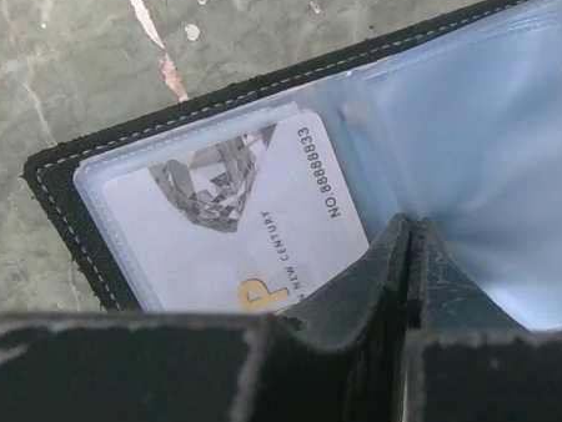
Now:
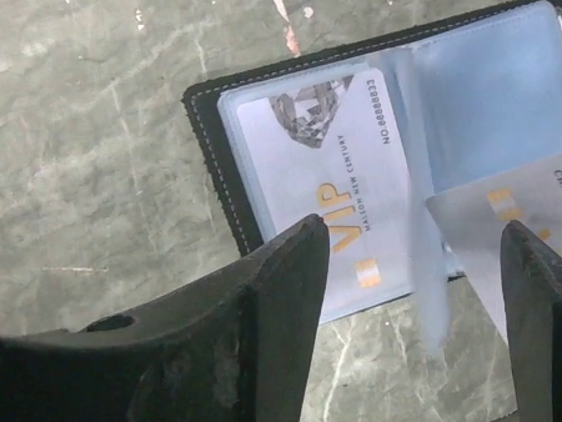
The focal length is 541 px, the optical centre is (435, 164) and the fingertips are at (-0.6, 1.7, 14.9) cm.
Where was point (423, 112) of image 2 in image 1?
[386, 168]
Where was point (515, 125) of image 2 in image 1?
[521, 178]
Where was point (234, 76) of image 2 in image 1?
[93, 137]
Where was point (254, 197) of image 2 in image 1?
[147, 303]
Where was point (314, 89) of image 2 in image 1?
[217, 149]
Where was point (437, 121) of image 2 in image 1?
[407, 179]
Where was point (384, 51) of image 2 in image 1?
[318, 83]
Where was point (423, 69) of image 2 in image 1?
[381, 106]
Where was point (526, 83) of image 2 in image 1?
[535, 114]
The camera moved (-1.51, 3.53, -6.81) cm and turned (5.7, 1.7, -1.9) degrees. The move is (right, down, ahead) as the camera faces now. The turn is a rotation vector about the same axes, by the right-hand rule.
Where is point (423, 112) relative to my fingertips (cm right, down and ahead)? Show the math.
In image 1: (386, 168)
Lens distortion: small
Without the rotation = (386, 168) rotated by (-5.7, -1.7, 1.9) degrees = (368, 220)
Disparity in y = 220 - 112 = 108 px
Pixels from centre = 220 - 164 = 56 px
Depth = (focal length * move down - pixels from centre * move ahead) / disparity = (541 * 3.53 - 56 * (-6.81)) / 108 = (1909.73 - (-381.36)) / 108 = 2291.09 / 108 = 21.2 cm
Right of the camera = (x - centre x) * depth / focal length = (423 - 435) * 21.2 / 541 = -0.5 cm
Down from the camera = (y - centre y) * depth / focal length = (112 - 164) * 21.2 / 541 = -2.0 cm
From the fingertips = (right, down, depth) - fingertips = (-0.5, -2.0, 21.2) - (-0.6, 1.7, 14.9) = (0.1, -3.7, 6.3) cm
If I closed now, would that point be between the fingertips? no
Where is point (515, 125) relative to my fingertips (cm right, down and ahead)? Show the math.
In image 1: (521, 178)
Lens distortion: small
Without the rotation = (521, 178) rotated by (-5.7, -1.7, 1.9) degrees = (504, 235)
Disparity in y = 235 - 125 = 110 px
Pixels from centre = 235 - 164 = 71 px
Depth = (focal length * move down - pixels from centre * move ahead) / disparity = (541 * 3.53 - 71 * (-6.81)) / 110 = (1909.73 - (-483.51)) / 110 = 2393.24 / 110 = 21.8 cm
Right of the camera = (x - centre x) * depth / focal length = (515 - 435) * 21.8 / 541 = 3.2 cm
Down from the camera = (y - centre y) * depth / focal length = (125 - 164) * 21.8 / 541 = -1.6 cm
From the fingertips = (right, down, depth) - fingertips = (3.2, -1.6, 21.8) - (-0.6, 1.7, 14.9) = (3.8, -3.3, 6.9) cm
If I closed now, would that point be between the fingertips? no
